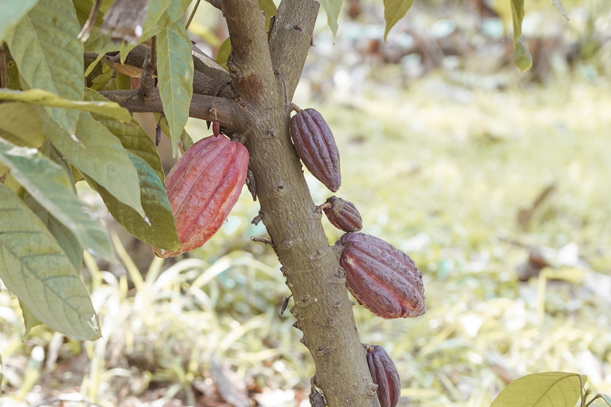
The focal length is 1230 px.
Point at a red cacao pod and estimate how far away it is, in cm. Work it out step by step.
Pixel: (206, 188)
Edge pixels: (179, 252), (225, 136)
Size in the image = sqrt((225 - 179)**2 + (252 - 136)**2) = 125 px
True size ~ 15.2 cm
Depth = focal length * true size / size in the image = 1230 * 15.2 / 125 = 149.6 cm
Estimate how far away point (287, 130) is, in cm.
158.7
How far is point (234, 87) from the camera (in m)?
1.56
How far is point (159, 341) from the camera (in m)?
3.31
